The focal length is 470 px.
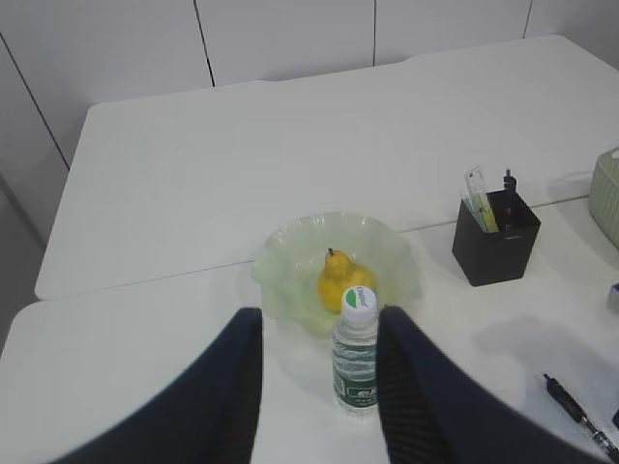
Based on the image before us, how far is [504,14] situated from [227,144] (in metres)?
0.758

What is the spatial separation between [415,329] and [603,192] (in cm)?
71.1

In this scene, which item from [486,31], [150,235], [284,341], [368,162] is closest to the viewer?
[284,341]

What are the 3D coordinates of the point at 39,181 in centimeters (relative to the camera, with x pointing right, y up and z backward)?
(-70.2, 9.1, -124.3)

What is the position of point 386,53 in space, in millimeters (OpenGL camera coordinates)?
(188, 402, -1180)

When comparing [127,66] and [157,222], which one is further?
[127,66]

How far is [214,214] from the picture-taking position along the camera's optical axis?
0.807 metres

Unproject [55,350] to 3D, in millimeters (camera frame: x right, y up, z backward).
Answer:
(-331, -174, -623)

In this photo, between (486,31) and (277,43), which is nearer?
(277,43)

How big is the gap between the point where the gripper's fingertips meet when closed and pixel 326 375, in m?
0.473

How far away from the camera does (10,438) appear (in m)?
0.538

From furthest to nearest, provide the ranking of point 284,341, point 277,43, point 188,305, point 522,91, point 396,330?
point 277,43 → point 522,91 → point 188,305 → point 284,341 → point 396,330

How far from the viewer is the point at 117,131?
1.030m

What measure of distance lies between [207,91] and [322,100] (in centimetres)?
28.6

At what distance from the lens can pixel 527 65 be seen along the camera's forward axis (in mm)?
1120

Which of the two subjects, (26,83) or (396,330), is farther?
(26,83)

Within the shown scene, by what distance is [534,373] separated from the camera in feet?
1.807

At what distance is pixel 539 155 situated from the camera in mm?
862

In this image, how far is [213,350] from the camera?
0.094 m

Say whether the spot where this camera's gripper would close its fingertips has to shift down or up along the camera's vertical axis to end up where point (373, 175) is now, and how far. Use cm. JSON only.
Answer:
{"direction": "up", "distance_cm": 10.5}

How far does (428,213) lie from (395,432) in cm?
69.1

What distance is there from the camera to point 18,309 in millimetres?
1277

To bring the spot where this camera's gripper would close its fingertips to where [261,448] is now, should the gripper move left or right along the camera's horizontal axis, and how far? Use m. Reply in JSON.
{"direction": "left", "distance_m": 0.054}

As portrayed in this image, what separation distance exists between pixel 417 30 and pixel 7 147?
40.61 inches

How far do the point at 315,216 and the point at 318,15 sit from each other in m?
0.594

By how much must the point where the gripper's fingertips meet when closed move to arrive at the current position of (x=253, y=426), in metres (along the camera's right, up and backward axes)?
(-0.015, -0.015, 0.013)

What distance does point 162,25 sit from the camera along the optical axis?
104.0 centimetres
